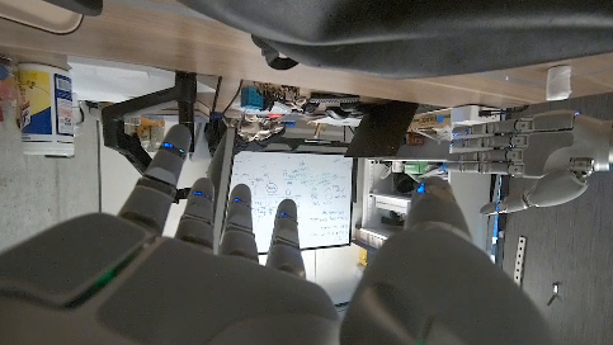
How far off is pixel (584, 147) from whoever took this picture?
Along the camera's viewing axis, pixel (584, 147) is 38.9 cm out.

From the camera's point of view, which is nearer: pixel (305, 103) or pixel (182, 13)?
Between pixel (182, 13) and pixel (305, 103), the nearer to the camera turns out to be pixel (182, 13).

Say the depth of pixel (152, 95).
Pixel (152, 95) appears at a camera distance of 71.2 cm.

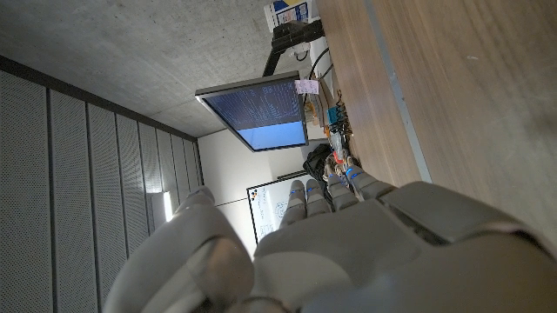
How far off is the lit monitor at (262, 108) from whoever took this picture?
Along the camera's viewing axis, the lit monitor at (262, 108) is 80.0 cm out.

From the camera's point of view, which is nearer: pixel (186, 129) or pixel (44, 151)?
Between pixel (44, 151) and pixel (186, 129), the nearer to the camera turns out to be pixel (44, 151).

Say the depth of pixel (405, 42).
Pixel (405, 42) appears at a camera distance of 20.4 cm.

